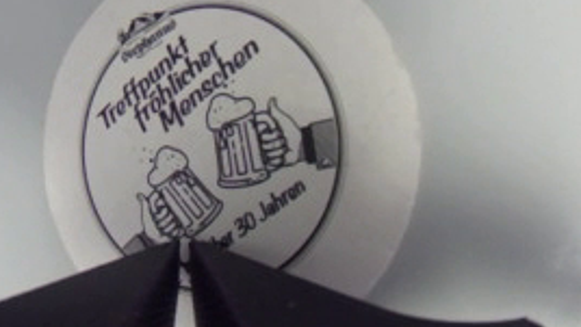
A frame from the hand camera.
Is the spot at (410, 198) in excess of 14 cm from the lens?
No.

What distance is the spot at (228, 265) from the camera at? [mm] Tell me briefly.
The z-distance from the camera to the spot at (228, 265) is 100 mm.

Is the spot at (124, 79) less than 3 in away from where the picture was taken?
No.

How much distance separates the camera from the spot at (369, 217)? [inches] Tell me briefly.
The camera is separated from the spot at (369, 217) by 4.2 in.

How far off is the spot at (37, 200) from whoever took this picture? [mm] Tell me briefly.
The spot at (37, 200) lies at roughly 135 mm from the camera.

